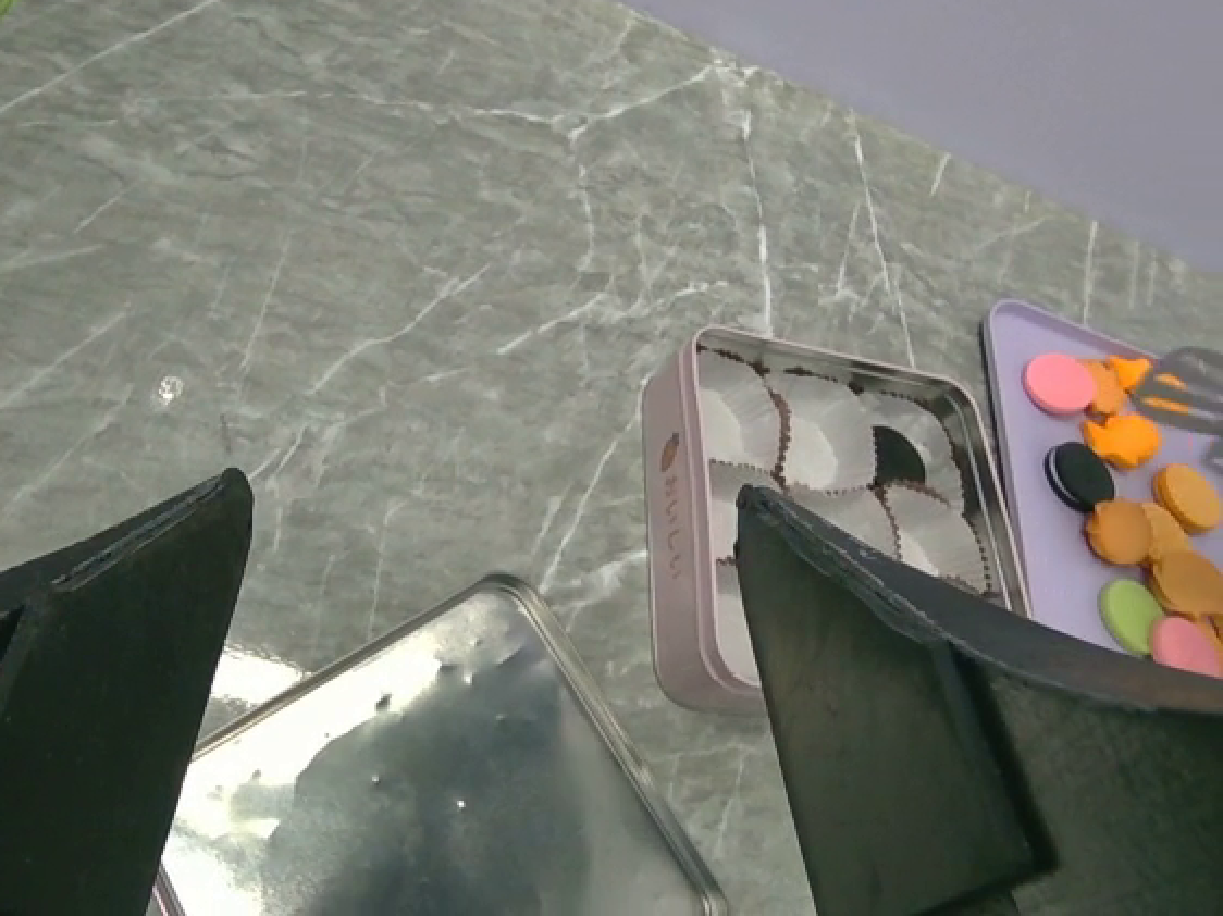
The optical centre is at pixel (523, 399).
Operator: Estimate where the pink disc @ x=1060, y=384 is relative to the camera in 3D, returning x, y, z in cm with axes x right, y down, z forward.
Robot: (36.6, -1.1, 57.4)
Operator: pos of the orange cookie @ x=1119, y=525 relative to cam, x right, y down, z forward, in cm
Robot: (37.0, 7.8, 52.2)
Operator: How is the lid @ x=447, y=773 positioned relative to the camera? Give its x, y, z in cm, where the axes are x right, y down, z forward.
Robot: (-3.2, 15.5, 35.2)
